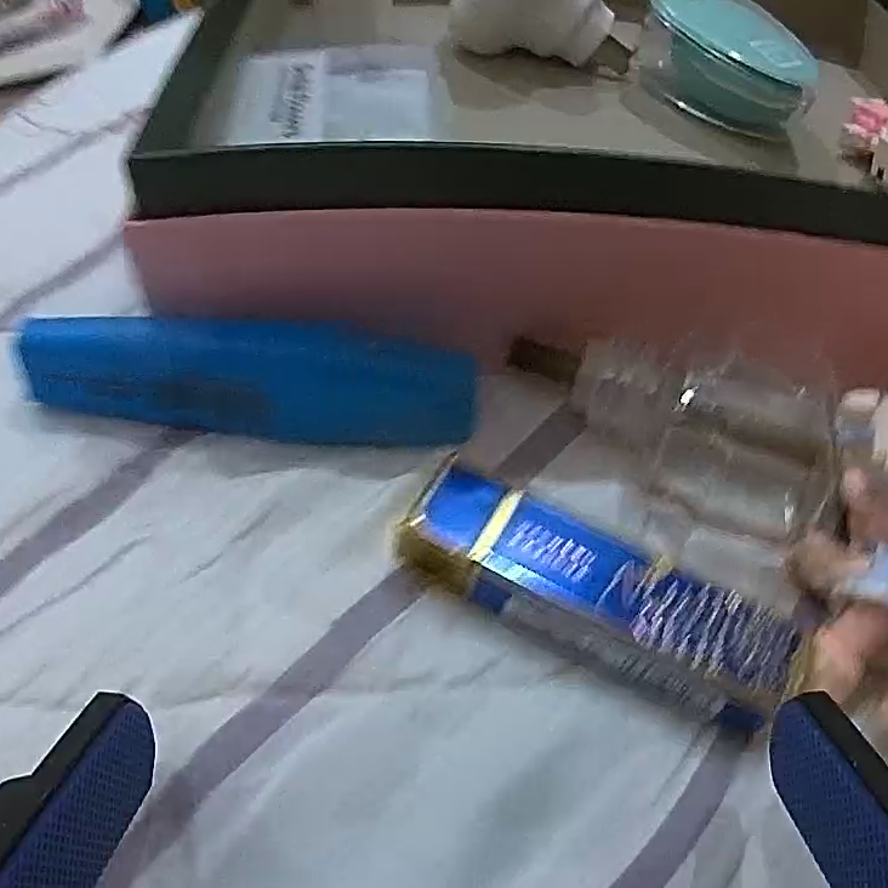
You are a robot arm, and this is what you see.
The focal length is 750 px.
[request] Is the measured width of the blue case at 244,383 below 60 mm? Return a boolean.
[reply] true
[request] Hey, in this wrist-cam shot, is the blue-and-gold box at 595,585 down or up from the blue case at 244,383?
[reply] down
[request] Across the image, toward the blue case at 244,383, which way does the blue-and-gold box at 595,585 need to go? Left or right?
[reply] left
